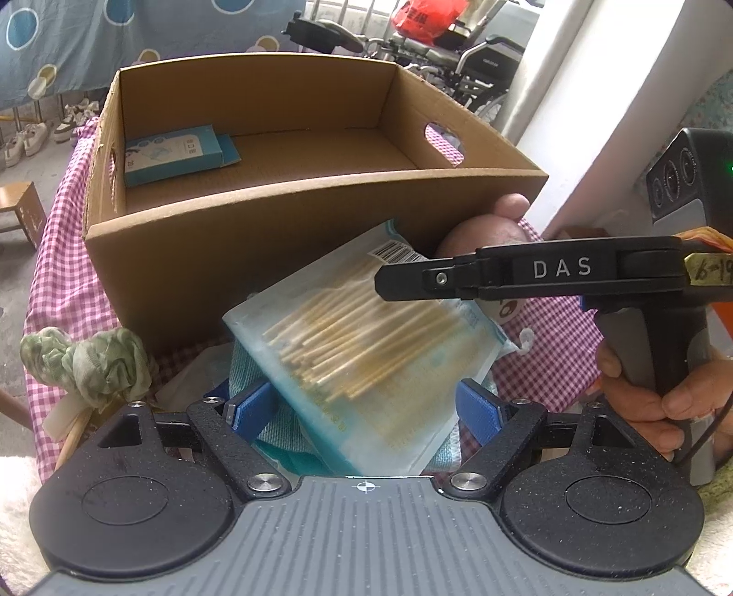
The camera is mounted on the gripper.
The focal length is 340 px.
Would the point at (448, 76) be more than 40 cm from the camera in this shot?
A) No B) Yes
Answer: B
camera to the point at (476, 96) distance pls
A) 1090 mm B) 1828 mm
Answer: A
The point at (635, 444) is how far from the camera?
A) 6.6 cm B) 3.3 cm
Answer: A
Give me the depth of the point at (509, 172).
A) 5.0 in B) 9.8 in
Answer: B
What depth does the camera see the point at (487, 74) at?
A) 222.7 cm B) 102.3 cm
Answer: B
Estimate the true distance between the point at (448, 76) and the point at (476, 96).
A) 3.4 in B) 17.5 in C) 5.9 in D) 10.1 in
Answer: C
